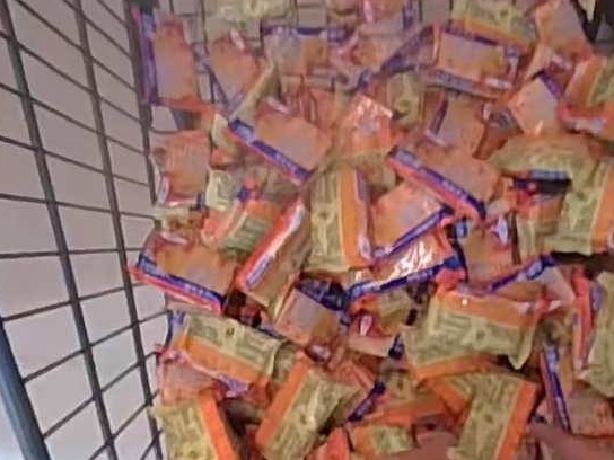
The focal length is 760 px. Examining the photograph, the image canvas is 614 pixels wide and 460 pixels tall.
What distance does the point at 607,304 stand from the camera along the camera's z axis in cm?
51.3

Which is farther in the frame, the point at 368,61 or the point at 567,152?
the point at 368,61

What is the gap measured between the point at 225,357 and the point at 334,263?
10.2 cm

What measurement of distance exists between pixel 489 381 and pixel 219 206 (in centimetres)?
23.7

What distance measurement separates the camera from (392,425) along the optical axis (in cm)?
56.2

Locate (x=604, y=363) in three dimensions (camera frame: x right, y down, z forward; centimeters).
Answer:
(19.9, 8.9, 50.0)

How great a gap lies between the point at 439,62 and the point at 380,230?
14.2cm

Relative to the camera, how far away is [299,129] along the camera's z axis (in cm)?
53.9

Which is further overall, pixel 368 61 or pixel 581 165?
pixel 368 61

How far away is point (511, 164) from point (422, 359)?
15.9cm

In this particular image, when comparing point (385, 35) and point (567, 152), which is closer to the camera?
point (567, 152)

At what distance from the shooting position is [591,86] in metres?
0.566

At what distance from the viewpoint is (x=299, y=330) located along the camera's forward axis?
0.552m

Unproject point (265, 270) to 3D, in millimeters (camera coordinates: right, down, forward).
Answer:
(-29, 28, 535)

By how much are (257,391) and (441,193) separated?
195 mm

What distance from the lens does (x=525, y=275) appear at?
0.532 meters

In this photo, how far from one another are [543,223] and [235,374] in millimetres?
242

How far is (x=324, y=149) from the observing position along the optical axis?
529 millimetres

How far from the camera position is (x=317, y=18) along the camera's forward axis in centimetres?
63.7

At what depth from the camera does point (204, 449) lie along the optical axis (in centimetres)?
51.6

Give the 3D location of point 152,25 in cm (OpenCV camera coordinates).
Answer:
(-12.3, -16.4, 61.2)
